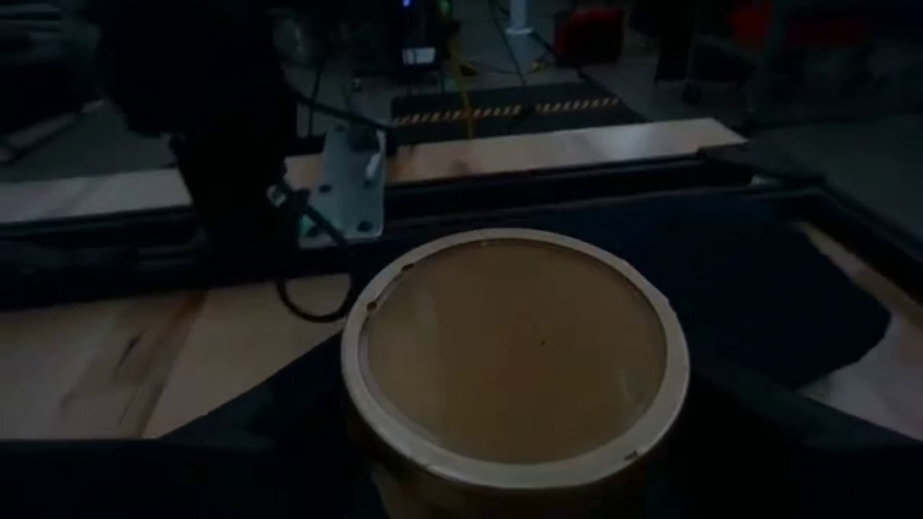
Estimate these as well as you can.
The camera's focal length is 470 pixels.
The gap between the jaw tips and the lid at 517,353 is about 0.017 metres.
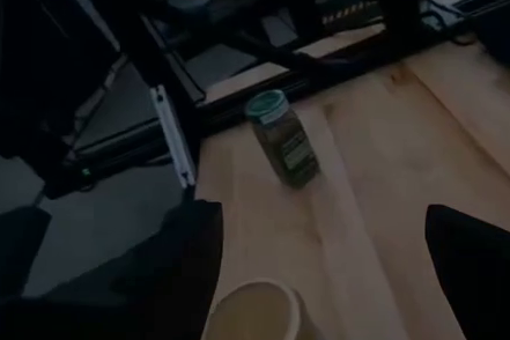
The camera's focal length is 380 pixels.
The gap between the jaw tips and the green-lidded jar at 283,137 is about 0.286 metres.
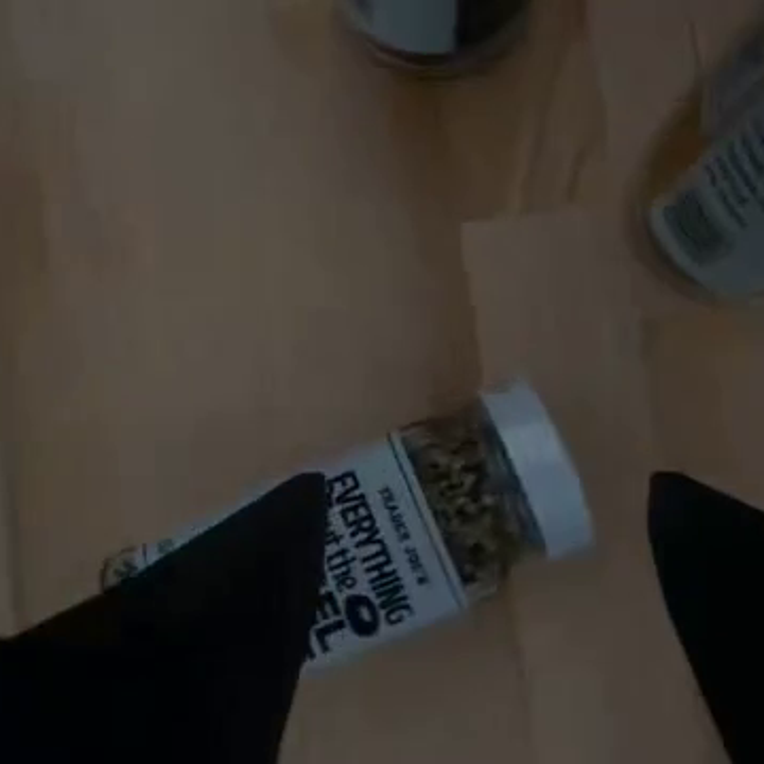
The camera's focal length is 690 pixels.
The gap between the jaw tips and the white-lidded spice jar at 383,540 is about 0.050 metres.
